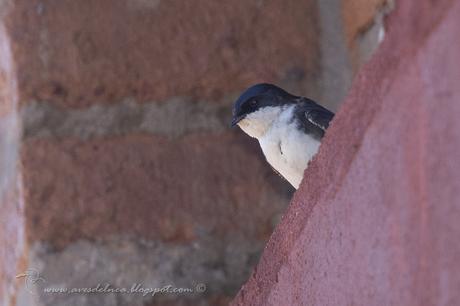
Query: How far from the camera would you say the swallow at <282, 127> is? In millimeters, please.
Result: Roughly 1325 mm from the viewpoint.
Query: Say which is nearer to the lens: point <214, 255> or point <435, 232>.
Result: Point <435, 232> is the nearer one.
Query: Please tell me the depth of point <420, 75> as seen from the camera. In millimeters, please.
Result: 763 mm from the camera.
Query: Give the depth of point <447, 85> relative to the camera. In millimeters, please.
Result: Close to 750 mm.
